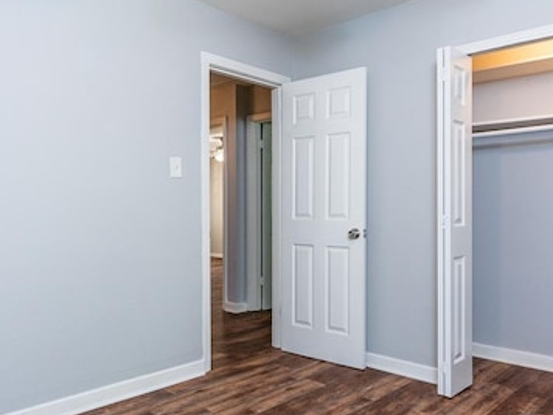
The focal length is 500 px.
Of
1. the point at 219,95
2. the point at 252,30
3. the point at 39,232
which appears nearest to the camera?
the point at 39,232

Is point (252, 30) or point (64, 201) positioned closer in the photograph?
point (64, 201)

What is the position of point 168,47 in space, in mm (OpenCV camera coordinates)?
(-660, -980, 3118)

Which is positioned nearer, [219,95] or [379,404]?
[379,404]

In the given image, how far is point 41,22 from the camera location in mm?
2561

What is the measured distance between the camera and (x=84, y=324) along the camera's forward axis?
8.88ft

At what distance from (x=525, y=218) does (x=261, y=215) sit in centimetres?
259

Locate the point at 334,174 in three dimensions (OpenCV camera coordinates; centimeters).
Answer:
(41, -23, 352)

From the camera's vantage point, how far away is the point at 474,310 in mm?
3635

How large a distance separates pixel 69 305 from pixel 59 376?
37 centimetres

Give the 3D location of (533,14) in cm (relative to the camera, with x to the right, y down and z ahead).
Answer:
(142, -106, 276)

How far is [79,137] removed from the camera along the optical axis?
2.70m

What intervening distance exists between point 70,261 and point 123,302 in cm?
40

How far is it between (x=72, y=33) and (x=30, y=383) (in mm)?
1793

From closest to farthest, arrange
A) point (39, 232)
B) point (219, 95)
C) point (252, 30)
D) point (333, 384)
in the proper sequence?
point (39, 232) < point (333, 384) < point (252, 30) < point (219, 95)

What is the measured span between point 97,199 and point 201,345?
117 centimetres

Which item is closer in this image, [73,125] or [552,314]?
[73,125]

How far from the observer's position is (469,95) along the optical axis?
3.06 m

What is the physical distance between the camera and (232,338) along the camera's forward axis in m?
4.18

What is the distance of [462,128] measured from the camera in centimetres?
300

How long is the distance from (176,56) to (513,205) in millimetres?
2481

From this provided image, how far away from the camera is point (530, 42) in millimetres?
2773

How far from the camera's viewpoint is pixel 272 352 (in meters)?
3.77
